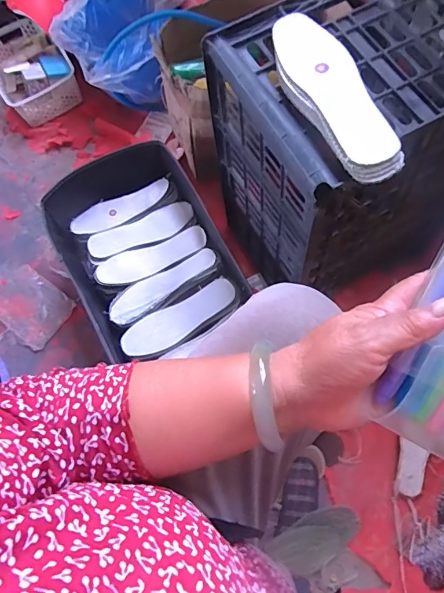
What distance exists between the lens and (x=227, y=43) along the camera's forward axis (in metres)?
0.527

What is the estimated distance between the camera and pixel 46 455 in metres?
0.273

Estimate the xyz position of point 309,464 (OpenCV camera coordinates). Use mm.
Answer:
(156, 299, 768)

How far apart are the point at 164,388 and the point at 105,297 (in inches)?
22.54

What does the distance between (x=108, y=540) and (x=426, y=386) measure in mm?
209

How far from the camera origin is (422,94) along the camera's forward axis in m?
0.483

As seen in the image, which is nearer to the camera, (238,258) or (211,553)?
(211,553)

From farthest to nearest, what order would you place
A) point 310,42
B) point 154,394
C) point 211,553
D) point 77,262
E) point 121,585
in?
point 77,262, point 310,42, point 154,394, point 211,553, point 121,585

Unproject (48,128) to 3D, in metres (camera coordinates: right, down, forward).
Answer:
(-0.455, -0.438, 1.103)

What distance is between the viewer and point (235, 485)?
396 millimetres

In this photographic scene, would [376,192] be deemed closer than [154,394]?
No

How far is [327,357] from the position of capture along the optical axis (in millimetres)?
262

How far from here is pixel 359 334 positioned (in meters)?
0.258

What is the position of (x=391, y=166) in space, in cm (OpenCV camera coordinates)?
(16.9, -13.0, 42.2)

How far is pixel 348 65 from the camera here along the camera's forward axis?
46.9 cm

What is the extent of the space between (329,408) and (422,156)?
0.388 metres

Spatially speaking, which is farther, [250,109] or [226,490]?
[250,109]

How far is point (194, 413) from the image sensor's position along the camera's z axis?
284 mm

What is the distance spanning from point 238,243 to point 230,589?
0.745 metres

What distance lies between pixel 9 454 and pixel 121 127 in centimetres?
100.0

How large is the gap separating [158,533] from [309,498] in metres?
0.582

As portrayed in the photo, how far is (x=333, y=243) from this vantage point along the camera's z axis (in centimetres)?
63.2

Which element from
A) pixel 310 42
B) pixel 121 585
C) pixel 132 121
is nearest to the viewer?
pixel 121 585
